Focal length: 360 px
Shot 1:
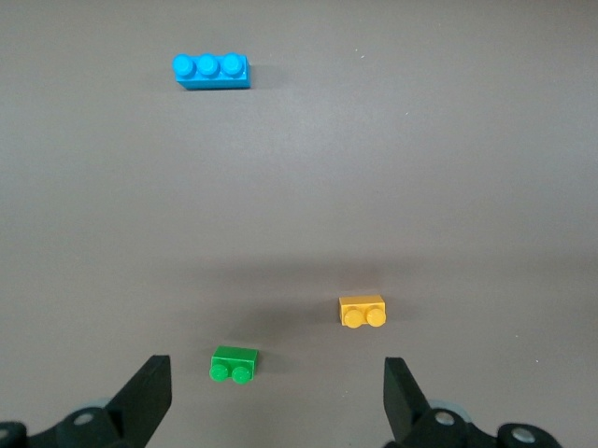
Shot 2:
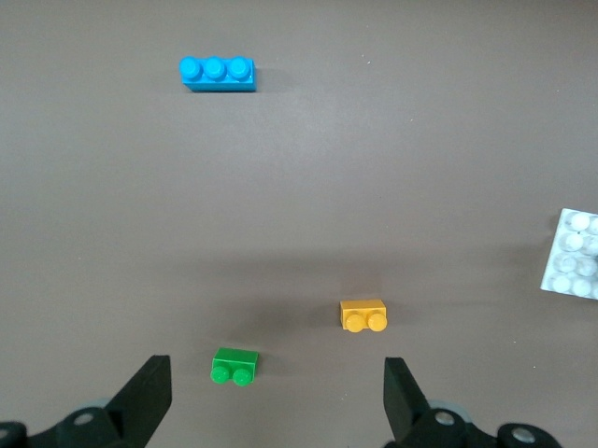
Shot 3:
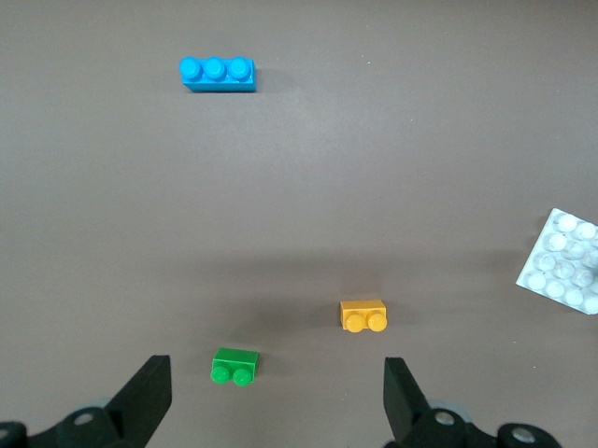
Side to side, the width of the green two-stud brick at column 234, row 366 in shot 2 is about 6.5 centimetres.
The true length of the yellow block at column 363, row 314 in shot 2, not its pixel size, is 6.5 centimetres.
